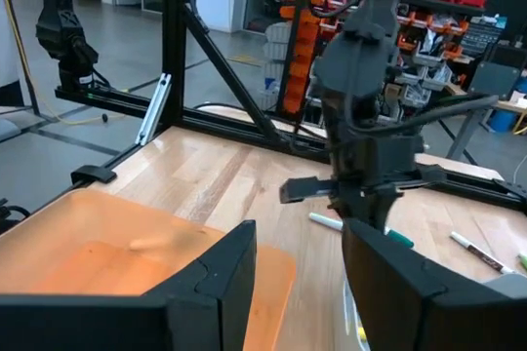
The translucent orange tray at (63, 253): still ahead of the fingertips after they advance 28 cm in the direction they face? No
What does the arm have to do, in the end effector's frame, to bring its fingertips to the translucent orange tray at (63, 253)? Left by 234 mm, down by 145 mm and forward by 197 mm
